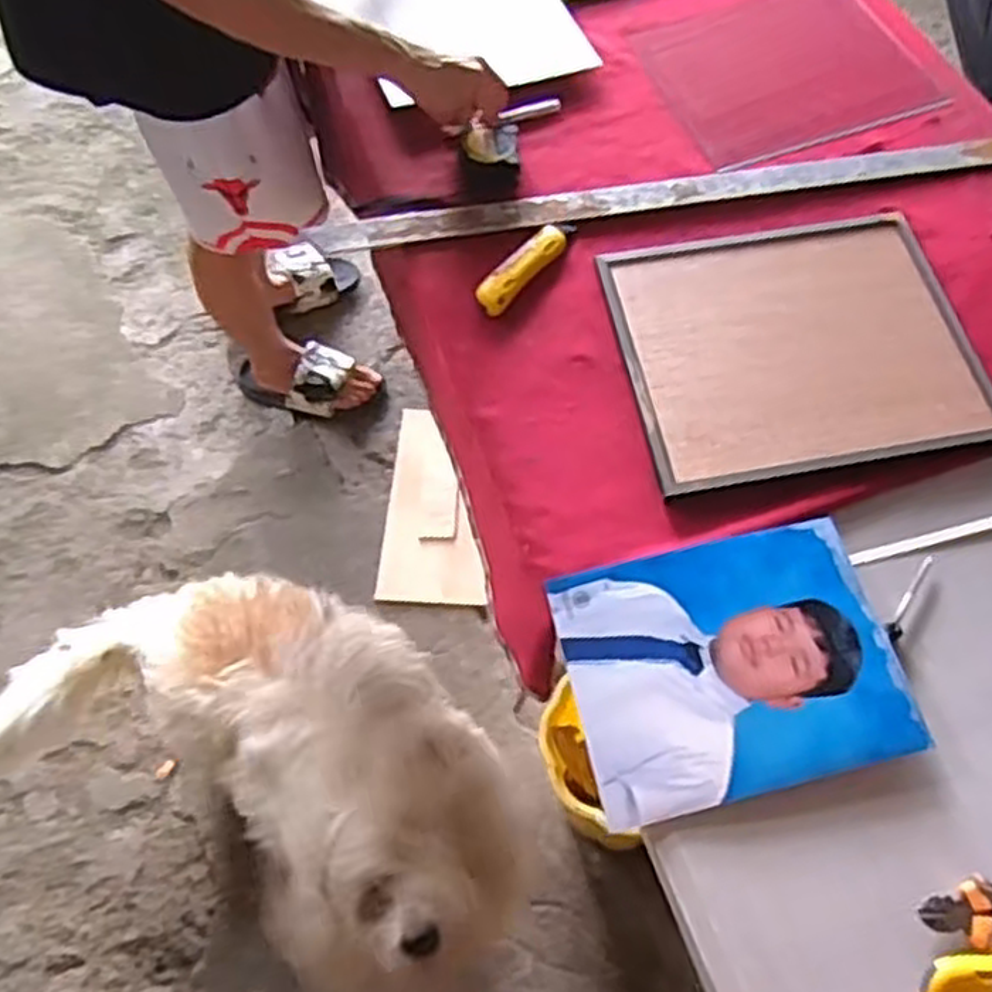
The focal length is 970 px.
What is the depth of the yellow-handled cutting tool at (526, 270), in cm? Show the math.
Opposite edges: (481, 308), (563, 227)
True size across the line of sight ≈ 11.6 cm
Size in pixels = √((563 − 481)² + (308 − 227)²) = 115 px
Depth = focal length × true size ÷ size in pixels = 970 × 11.6 ÷ 115 = 97.8 cm
